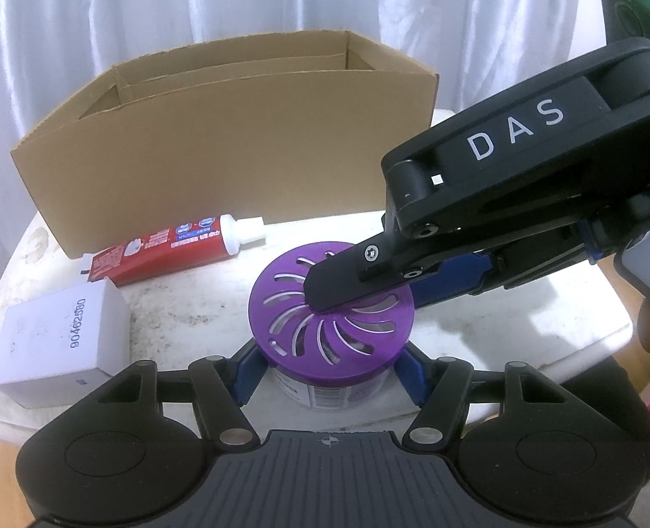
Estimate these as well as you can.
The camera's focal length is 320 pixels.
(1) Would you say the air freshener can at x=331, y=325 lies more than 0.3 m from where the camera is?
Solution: no
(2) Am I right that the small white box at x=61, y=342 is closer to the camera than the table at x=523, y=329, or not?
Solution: yes
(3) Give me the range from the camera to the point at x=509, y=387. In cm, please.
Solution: Around 7.5 cm.
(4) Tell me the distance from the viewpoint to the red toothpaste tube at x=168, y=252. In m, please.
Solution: About 0.196 m.
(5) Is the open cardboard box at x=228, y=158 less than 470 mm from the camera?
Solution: yes
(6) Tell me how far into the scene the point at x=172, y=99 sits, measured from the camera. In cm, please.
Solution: 15.5 cm or so.
